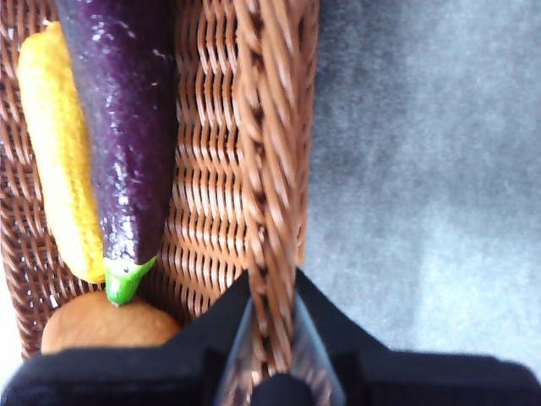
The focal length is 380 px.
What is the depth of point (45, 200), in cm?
17.9
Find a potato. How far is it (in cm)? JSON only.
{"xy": [106, 325], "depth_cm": 17.8}
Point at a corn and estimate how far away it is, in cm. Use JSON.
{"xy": [63, 169], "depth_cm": 16.9}
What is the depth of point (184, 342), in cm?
8.2
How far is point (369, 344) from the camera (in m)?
0.083
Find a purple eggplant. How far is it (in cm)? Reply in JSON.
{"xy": [128, 144], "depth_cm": 14.6}
